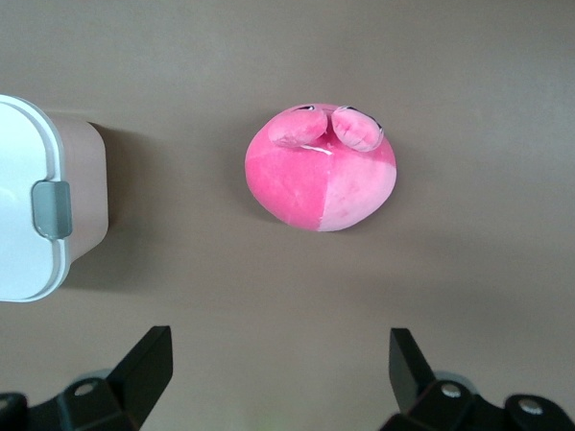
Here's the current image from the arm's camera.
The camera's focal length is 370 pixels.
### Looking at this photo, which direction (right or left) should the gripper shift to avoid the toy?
Left

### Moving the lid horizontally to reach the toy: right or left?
Right

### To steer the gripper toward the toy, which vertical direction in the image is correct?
Up

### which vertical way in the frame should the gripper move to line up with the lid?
Up

